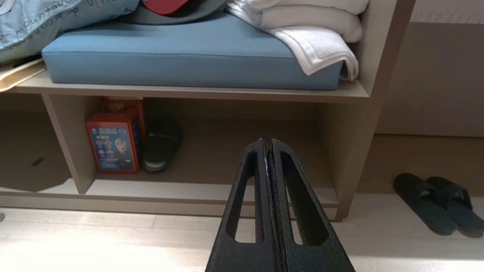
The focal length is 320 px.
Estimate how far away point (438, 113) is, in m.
1.287
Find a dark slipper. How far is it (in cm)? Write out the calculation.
Pixel: (416, 191)
Edge pixels: (400, 174), (454, 230)
Size in pixels = √((454 - 400)² + (230 - 174)²) = 78 px
True size ≈ 25.1 cm
Distance = focal length × true size / size in pixels = 320 × 25.1 / 78 = 103.0 cm
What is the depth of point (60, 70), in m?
0.749
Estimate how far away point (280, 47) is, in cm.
74.0
